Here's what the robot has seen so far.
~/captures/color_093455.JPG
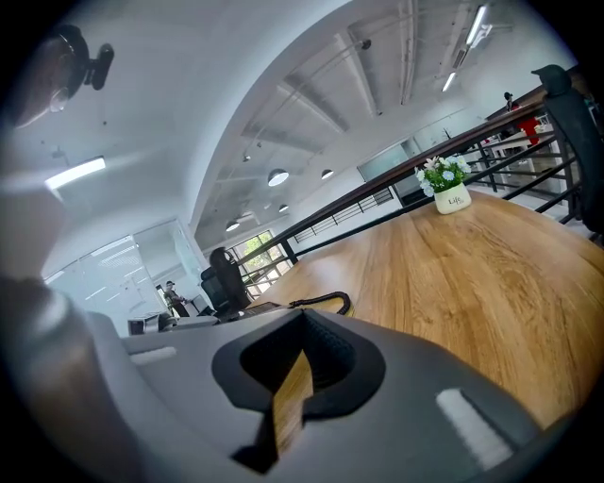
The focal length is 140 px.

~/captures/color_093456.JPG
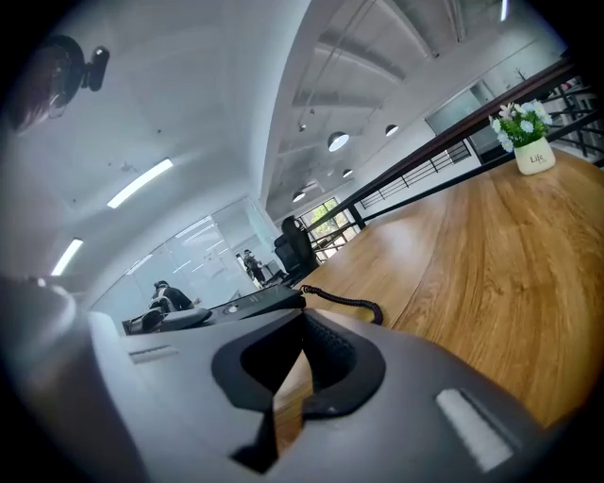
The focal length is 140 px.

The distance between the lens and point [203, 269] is 2.5 m.
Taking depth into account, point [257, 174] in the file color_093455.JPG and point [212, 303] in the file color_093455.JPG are 4.1 m apart.
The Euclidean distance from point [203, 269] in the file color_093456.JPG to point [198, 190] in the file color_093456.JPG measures 1.7 m.
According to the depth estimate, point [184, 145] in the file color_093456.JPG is 1.8 m from the camera.
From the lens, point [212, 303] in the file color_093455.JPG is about 2.1 m away.
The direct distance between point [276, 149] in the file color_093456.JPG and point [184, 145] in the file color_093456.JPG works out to 1.8 m.
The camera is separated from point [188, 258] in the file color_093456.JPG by 2.4 m.
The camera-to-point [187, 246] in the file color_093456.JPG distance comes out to 2.4 m.
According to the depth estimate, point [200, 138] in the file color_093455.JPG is 1.4 m from the camera.
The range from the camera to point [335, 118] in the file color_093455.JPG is 3.8 m.
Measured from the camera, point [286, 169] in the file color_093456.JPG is 4.9 m away.
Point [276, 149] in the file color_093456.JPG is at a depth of 1.8 m.
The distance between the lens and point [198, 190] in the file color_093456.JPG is 2.6 m.
